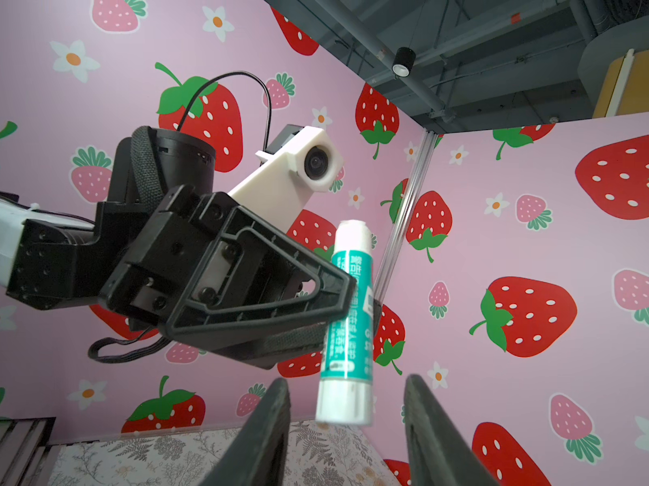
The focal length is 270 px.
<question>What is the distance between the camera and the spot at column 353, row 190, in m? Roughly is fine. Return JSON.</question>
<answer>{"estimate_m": 0.78}</answer>
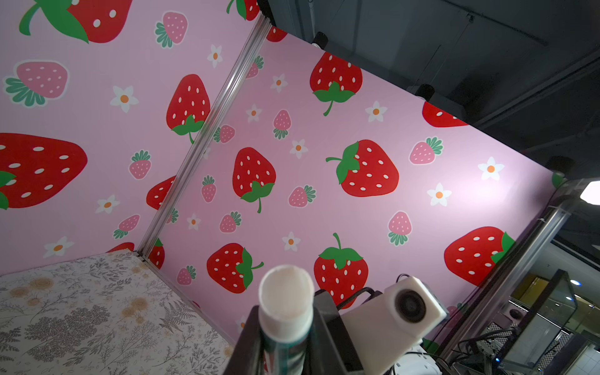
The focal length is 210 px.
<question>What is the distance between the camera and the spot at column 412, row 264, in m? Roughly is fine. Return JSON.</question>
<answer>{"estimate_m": 0.62}</answer>
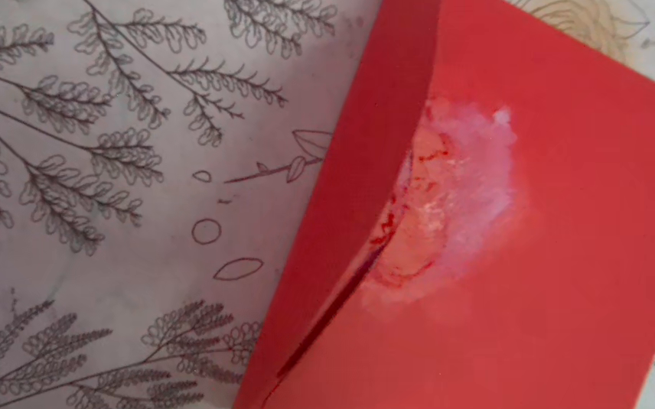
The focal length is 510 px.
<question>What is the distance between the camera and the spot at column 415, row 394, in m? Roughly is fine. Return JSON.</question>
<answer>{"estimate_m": 0.13}</answer>
